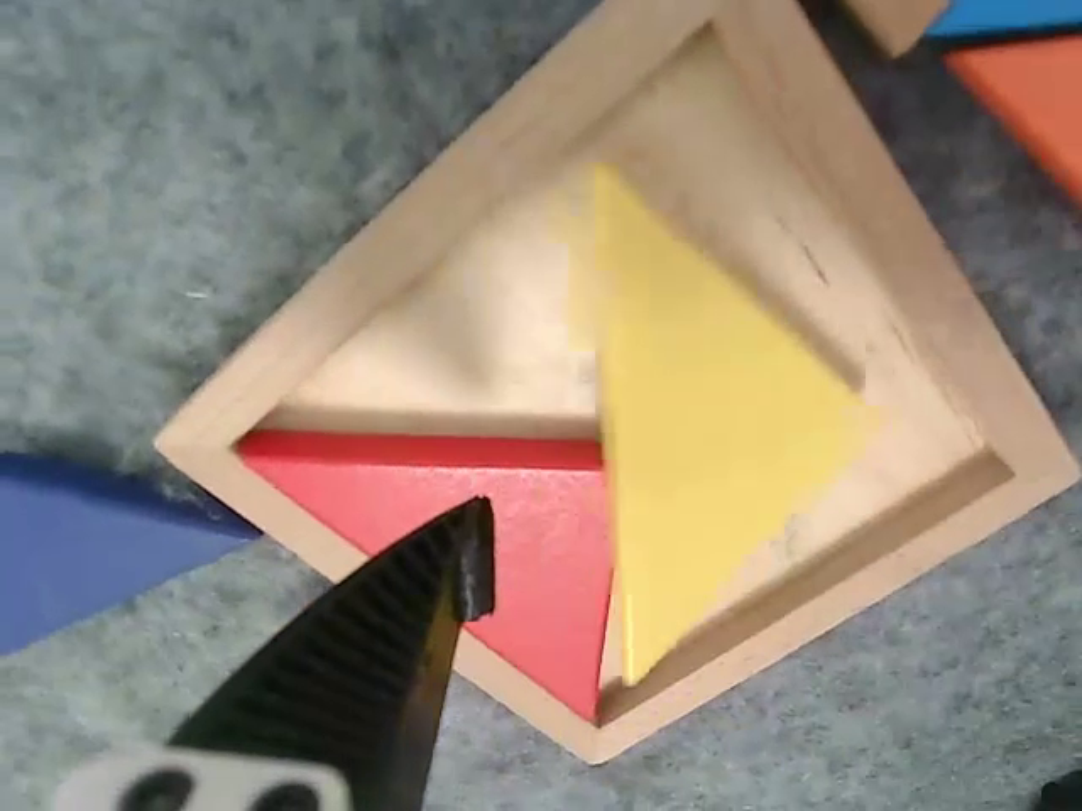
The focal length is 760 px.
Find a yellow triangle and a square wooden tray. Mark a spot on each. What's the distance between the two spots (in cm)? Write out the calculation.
Yellow triangle: pixel (727, 423), depth ≈ 13.8 cm
Square wooden tray: pixel (715, 102), depth ≈ 11.9 cm
Offset across the image ≈ 5.1 cm
Depth offset = 13.8 - 11.9 = 1.9 cm
Total distance = √(offset across the image² + depth offset²) = √(5.1² + 1.9²) = 5.4 cm
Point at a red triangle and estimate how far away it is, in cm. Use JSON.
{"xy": [374, 489], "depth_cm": 14.2}
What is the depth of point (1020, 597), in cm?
17.2
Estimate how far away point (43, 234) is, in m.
0.13
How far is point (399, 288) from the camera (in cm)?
12.9
